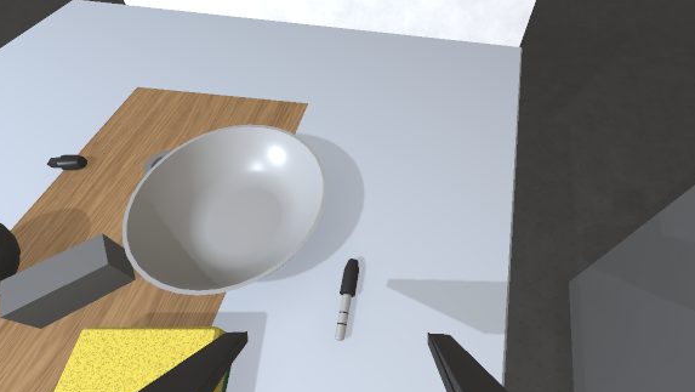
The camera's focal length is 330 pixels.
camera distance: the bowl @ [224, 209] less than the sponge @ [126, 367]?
nope
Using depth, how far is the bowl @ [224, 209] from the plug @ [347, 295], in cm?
13.1cm
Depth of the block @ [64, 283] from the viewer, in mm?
232mm
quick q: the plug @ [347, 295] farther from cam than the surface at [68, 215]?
nope
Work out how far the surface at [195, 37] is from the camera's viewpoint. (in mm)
456mm
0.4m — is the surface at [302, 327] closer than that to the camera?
yep
